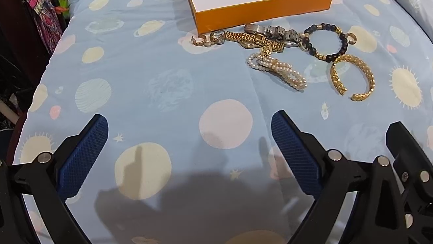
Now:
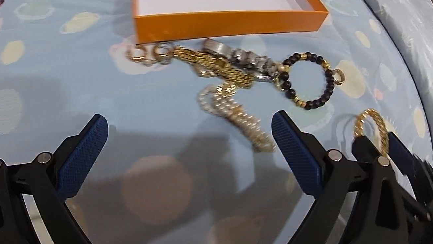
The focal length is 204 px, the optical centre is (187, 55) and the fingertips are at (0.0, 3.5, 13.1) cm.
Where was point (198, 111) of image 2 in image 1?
[248, 69]
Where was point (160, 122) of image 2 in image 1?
[223, 79]
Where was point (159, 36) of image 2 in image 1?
[213, 26]
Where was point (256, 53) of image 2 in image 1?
[282, 27]
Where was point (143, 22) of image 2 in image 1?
[201, 16]
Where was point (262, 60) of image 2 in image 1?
[288, 32]
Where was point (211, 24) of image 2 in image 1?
[248, 13]
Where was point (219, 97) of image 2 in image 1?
[261, 57]
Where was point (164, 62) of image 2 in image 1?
[219, 42]
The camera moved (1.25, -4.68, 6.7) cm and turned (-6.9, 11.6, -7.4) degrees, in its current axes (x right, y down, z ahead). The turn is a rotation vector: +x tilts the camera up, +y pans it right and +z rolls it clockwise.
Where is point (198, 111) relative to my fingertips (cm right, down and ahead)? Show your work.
Same point in image 1: (248, 69)
Lens distortion: small
Without the rotation = (248, 69) rotated by (6.9, -11.6, 7.4) degrees = (204, 49)
Parallax in y = 49 - 111 = -62 px
Pixels from centre = 49 - 55 = -6 px
Depth = (focal length * move down - pixels from centre * move ahead) / parallax = (204 * (-4.68) - (-6) * 6.7) / (-62) = (-954.72 - (-40.2)) / (-62) = -914.52 / (-62) = 14.8 cm
Right of the camera = (x - centre x) * depth / focal length = (198 - 187) * 14.8 / 204 = 0.8 cm
Down from the camera = (y - centre y) * depth / focal length = (111 - 55) * 14.8 / 204 = 4.1 cm
From the fingertips = (right, down, depth) - fingertips = (0.8, 4.1, 14.8) - (0.0, 3.5, 13.1) = (0.8, 0.6, 1.7) cm
Would closing now pinch that exact spot? maybe
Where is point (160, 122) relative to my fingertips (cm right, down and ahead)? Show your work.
Same point in image 1: (223, 79)
Lens distortion: small
Without the rotation = (223, 79) rotated by (6.9, -11.6, 7.4) degrees = (180, 56)
Parallax in y = 56 - 122 = -66 px
Pixels from centre = 56 - 55 = 1 px
Depth = (focal length * move down - pixels from centre * move ahead) / parallax = (204 * (-4.68) - 1 * 6.7) / (-66) = (-954.72 - 6.7) / (-66) = -961.42 / (-66) = 14.6 cm
Right of the camera ~ -2.1 cm
Down from the camera ~ 5.1 cm
From the fingertips = (right, down, depth) - fingertips = (-2.1, 5.1, 14.6) - (0.0, 3.5, 13.1) = (-2.1, 1.6, 1.5) cm
Would closing now pinch that exact spot? no
